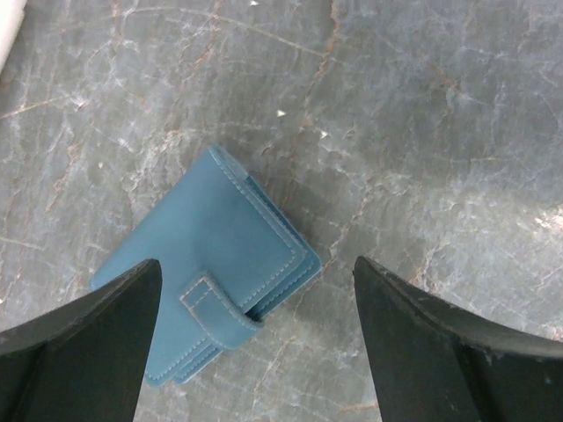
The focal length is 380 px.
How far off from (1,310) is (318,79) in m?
0.246

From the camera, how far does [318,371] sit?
0.189 m

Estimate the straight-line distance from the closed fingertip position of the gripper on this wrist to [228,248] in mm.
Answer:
30

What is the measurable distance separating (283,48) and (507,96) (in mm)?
101

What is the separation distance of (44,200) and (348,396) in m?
0.207

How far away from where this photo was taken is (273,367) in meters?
0.194

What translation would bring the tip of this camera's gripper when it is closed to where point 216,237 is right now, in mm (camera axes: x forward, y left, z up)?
(27, 21, 7)

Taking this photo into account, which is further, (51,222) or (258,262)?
(51,222)

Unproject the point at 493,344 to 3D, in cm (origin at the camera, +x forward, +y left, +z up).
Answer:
(6.5, -3.5, -2.2)

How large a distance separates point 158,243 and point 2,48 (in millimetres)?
139

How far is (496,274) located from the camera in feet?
0.549

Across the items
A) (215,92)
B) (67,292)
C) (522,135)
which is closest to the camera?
(522,135)

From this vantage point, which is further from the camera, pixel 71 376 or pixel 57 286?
pixel 57 286

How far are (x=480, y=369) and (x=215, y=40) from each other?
185mm

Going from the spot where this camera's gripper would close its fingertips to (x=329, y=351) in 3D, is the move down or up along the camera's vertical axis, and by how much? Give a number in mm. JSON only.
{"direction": "down", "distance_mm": 49}

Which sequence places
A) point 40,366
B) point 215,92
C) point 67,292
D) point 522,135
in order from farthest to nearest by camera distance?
point 67,292 → point 215,92 → point 522,135 → point 40,366

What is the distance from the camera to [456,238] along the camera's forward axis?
0.171 meters

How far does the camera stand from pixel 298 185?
0.187 meters

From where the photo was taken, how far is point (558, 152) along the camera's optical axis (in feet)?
0.524

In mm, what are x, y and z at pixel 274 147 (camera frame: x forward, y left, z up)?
(189, 3, 32)

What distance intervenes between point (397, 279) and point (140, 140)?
0.521 feet

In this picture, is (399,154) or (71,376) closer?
(71,376)

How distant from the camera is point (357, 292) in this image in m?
0.142

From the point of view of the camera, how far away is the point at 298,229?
18.8 centimetres

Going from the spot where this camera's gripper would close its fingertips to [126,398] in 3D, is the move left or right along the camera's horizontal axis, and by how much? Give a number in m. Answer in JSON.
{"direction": "left", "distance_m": 0.034}

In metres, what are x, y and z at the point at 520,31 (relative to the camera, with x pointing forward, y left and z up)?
(0.161, -0.098, 0.074)

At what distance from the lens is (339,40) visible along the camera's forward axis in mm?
179
